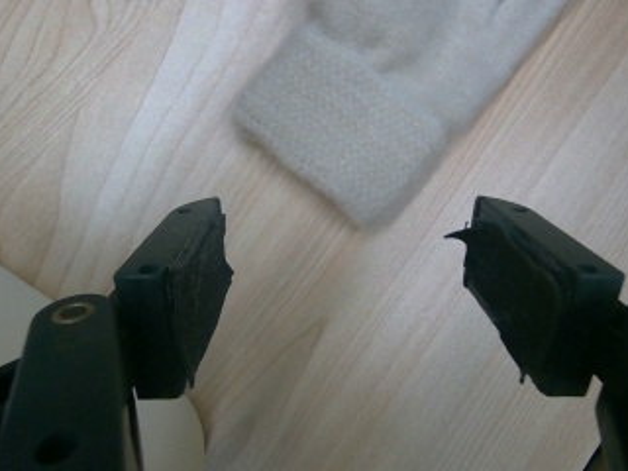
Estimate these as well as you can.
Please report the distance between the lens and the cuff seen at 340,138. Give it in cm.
The cuff seen at 340,138 sits about 16.5 cm away.
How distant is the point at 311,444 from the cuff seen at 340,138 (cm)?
Roughly 12.3 cm.
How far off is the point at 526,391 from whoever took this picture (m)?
About 0.176 m.
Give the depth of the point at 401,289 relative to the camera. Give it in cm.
The depth is 17.7 cm.
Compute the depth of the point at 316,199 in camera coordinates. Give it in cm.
The point at 316,199 sits about 17.9 cm away.
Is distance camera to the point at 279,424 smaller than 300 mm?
yes
